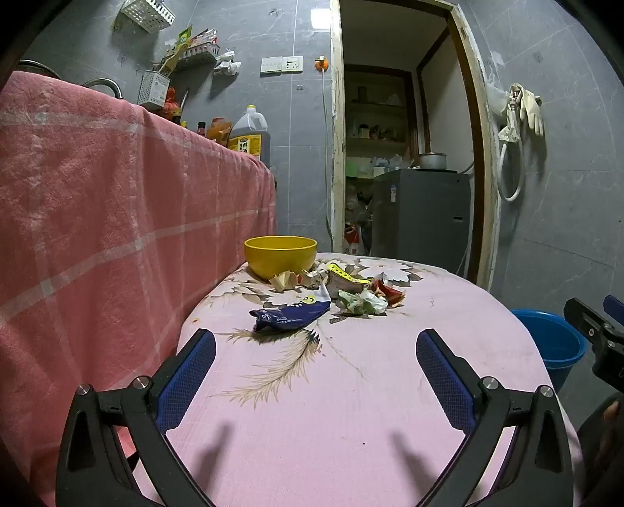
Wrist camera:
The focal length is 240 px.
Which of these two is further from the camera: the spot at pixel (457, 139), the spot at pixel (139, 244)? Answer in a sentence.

The spot at pixel (457, 139) is deeper.

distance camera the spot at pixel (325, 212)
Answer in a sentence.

It's roughly 864 mm from the lens.

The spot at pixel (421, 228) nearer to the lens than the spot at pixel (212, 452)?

nope

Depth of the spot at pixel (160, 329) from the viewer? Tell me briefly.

About 209 mm.

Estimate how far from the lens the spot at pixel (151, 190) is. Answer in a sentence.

It's roughly 187 mm from the lens.

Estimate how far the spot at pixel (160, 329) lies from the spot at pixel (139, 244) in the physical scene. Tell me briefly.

roughly 94 mm

